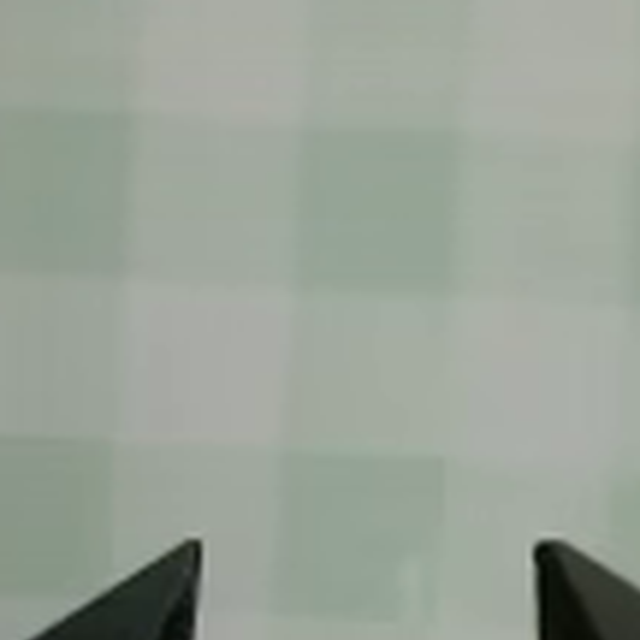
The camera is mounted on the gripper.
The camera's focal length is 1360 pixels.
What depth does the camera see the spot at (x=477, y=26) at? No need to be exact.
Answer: 340 mm.
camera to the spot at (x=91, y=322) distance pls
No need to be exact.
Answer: 343 mm.
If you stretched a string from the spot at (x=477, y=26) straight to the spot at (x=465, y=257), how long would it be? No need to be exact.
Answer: 58 mm.
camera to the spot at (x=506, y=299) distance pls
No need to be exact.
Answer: 341 mm.
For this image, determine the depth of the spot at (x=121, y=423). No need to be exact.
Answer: 343 mm.
